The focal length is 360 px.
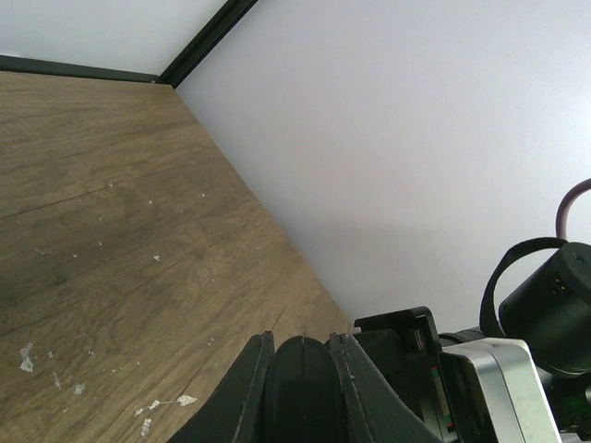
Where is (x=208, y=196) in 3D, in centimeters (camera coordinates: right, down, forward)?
(-14.9, -4.7, 59.5)

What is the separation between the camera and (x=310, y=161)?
0.731 meters

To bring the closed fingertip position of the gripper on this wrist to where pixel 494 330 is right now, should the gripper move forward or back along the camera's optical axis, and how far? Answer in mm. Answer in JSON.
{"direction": "forward", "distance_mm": 132}

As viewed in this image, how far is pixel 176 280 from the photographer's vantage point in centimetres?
44.1

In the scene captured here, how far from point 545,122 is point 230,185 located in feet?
1.818

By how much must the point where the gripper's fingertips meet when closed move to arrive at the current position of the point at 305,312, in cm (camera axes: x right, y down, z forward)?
(1.0, 11.9, 53.8)

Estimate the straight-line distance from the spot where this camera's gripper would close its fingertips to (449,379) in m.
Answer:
0.114

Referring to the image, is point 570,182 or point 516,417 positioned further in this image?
point 570,182

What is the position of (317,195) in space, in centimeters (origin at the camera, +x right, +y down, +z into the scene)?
(3.7, -6.1, 74.7)

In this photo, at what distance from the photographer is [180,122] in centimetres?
65.5

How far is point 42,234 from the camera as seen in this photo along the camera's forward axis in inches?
13.36

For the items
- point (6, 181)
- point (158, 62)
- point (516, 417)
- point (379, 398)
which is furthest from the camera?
point (158, 62)

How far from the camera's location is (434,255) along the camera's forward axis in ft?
2.363

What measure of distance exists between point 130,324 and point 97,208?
0.140 metres

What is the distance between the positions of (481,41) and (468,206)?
28.3cm

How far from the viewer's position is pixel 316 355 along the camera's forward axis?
80mm

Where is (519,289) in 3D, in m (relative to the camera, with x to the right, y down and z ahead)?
(0.137, 0.040, 0.223)

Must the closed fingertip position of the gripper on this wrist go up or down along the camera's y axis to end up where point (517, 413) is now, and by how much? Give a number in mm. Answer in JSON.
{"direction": "down", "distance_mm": 36}

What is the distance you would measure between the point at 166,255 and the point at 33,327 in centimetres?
17.4

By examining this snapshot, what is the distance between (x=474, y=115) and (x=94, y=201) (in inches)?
23.82

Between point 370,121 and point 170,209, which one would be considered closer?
point 170,209

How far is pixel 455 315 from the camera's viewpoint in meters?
0.743

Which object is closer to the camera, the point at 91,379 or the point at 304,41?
the point at 91,379

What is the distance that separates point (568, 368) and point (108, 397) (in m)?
0.339

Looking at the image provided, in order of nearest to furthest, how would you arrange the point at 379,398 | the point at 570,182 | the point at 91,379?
the point at 379,398 < the point at 91,379 < the point at 570,182

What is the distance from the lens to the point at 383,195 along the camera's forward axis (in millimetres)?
713

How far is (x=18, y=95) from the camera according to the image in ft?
1.327
